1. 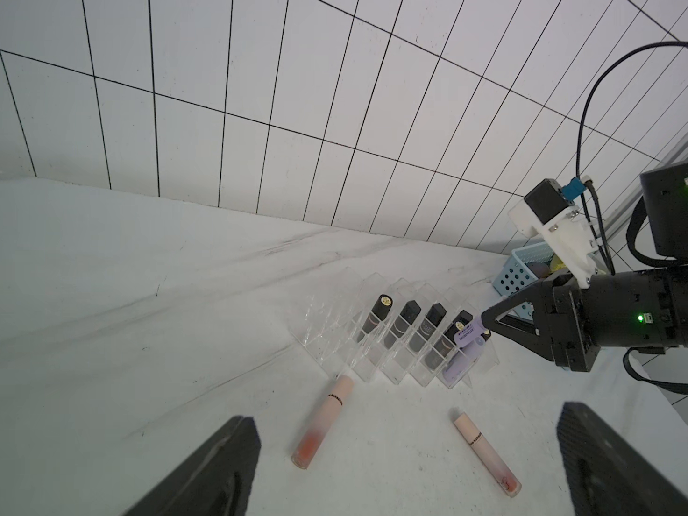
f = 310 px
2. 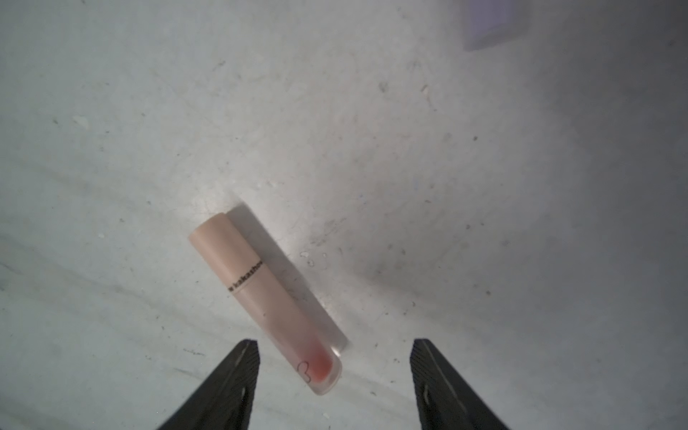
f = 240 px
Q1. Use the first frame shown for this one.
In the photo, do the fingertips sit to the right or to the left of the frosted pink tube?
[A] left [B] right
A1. [A]

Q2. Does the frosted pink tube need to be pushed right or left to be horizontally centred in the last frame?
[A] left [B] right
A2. [B]

